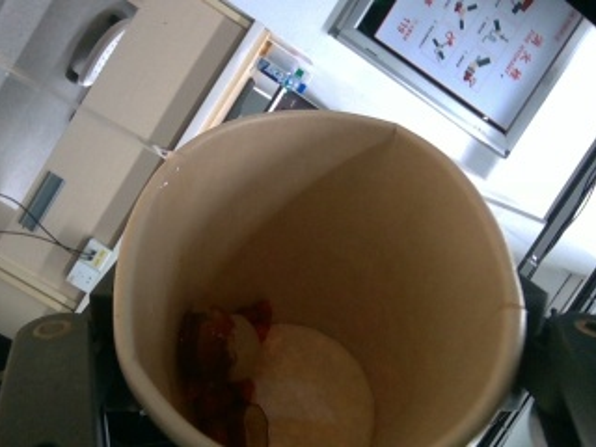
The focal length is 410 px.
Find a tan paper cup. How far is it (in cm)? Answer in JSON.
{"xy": [310, 211], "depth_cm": 12.7}
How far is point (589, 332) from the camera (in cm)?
6.4
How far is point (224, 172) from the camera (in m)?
0.10
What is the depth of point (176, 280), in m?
0.10
